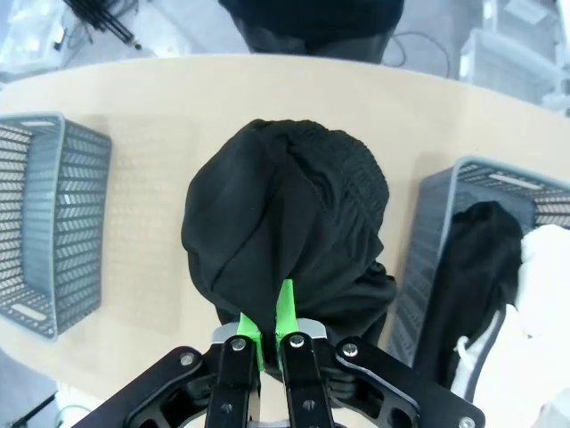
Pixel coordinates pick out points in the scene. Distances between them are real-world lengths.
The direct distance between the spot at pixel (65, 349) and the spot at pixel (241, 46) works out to 1.282 m.
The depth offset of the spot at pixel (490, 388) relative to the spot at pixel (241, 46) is -1.044 m.
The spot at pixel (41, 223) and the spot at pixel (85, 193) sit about 0.170 m from each other.
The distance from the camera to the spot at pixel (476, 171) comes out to 0.316 m.
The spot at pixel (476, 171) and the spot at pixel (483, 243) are 0.097 m apart.
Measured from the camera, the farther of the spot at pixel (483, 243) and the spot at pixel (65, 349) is the spot at pixel (65, 349).
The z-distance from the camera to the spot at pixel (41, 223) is 0.454 m.
